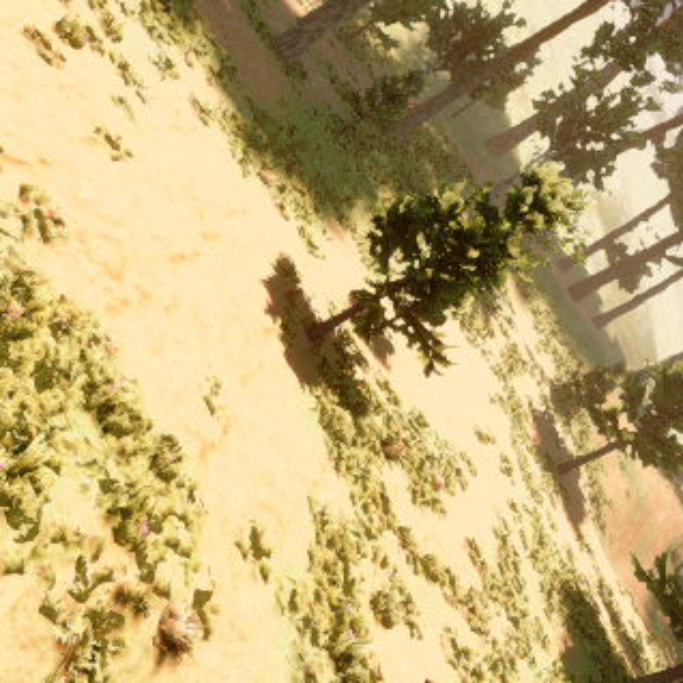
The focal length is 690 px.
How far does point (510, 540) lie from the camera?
19071 millimetres

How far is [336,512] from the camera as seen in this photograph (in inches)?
475

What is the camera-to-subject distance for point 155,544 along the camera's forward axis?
24.2 ft

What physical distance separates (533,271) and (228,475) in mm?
30990

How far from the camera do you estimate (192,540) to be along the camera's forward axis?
8.12 m

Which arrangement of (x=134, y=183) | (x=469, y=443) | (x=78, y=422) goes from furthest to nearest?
(x=469, y=443)
(x=134, y=183)
(x=78, y=422)

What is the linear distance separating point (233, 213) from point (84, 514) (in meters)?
8.89

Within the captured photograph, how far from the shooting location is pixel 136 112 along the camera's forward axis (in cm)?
1220

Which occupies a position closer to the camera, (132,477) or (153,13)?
(132,477)

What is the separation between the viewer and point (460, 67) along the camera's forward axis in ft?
103

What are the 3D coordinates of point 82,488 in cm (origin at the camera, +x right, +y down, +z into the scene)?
(-232, 124, 668)

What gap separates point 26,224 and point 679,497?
45.1 metres

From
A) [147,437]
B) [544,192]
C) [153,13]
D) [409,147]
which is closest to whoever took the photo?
[147,437]

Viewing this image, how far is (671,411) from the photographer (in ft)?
92.3

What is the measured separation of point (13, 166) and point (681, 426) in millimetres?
26447

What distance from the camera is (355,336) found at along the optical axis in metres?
17.6

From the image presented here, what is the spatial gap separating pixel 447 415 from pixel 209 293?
11.4 metres

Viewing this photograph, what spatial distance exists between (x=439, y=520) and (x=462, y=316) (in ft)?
40.0

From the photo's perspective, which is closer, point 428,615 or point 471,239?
point 471,239

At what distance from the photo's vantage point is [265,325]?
13.1 metres

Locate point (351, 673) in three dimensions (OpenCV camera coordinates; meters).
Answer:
(0.15, 4.15, 9.99)

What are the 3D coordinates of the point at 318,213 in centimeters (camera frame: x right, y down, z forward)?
(-66, -389, 2013)
